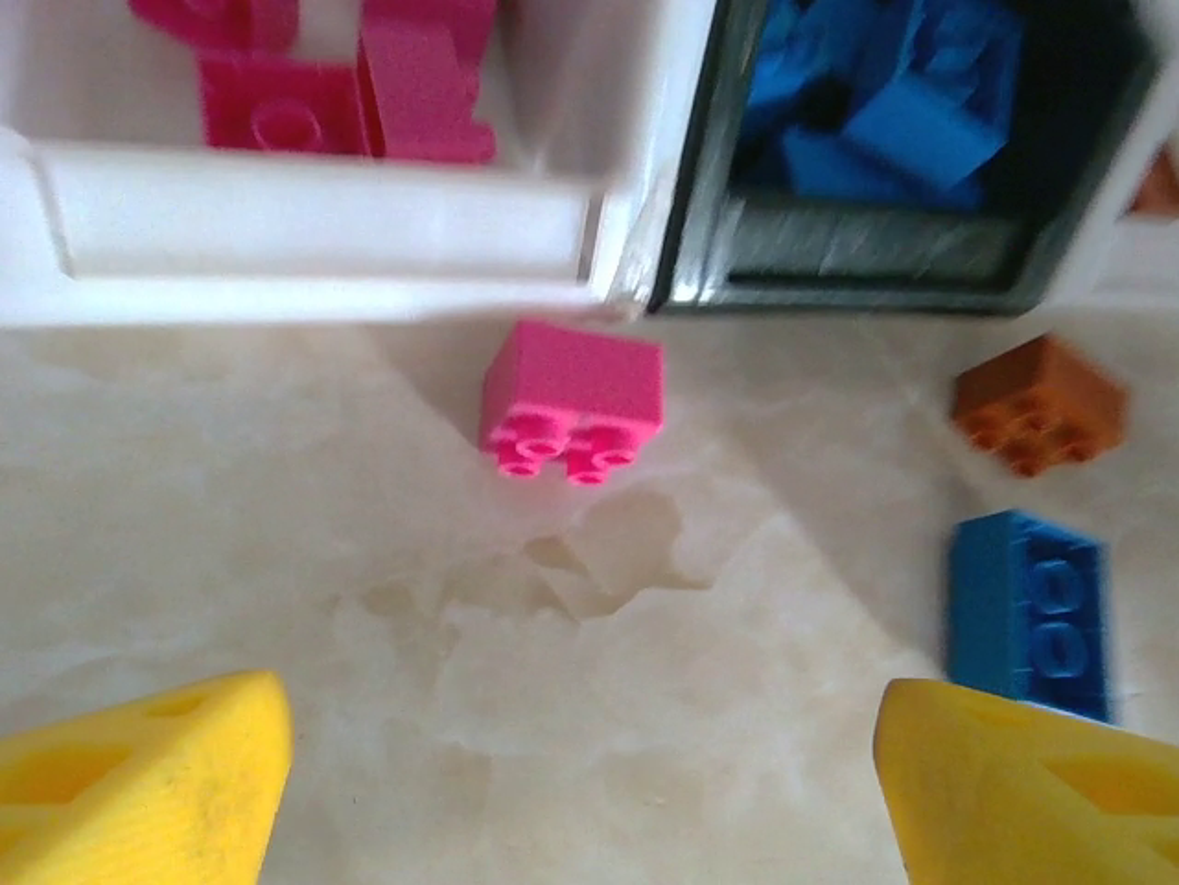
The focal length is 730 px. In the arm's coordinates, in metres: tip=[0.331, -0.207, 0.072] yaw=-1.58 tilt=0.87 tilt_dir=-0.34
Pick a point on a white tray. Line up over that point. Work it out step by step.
White tray: pixel (314, 231)
Going straight down, the gripper lands at: (473, 714)
Offset right in the picture ≈ -0.043 m
Offset up in the picture ≈ 0.079 m
Picture right, in the arm's axes = (cos(yaw), sin(yaw)) = (cos(-1.58), sin(-1.58)) = (-0.009, -1.000)
Picture up, in the arm's axes = (-sin(yaw), cos(yaw)) = (1.000, -0.009)
Move = offset right × picture right + offset up × picture up = -0.043 × (-0.009, -1.000) + 0.079 × (1.000, -0.009) = (0.079, 0.042) m
Target = tip + move = (0.331, -0.207) + (0.079, 0.042) = (0.410, -0.165) m
Distance to move = √(0.079² + 0.042²) = 0.089 m
Lined up before moving (within 0.02 m)? 0.089 ≥ 0.02, so no
